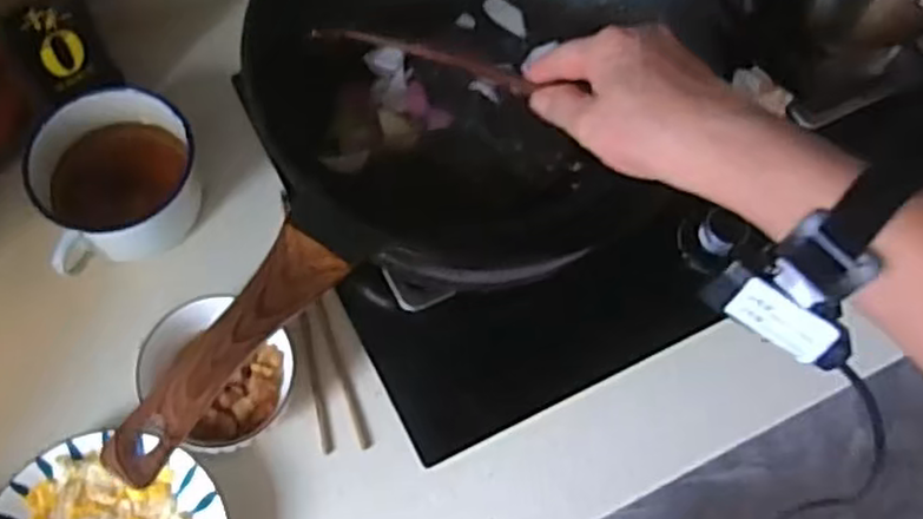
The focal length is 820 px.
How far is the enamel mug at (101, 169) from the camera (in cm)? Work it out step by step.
Endpoints: (122, 85), (122, 262)
Physical size ≈ 14.9 cm
Size in pixels = 262 − 85 = 177 px
Depth = focal length × physical size / size in pixels = 820 × 14.9 / 177 = 69.0 cm
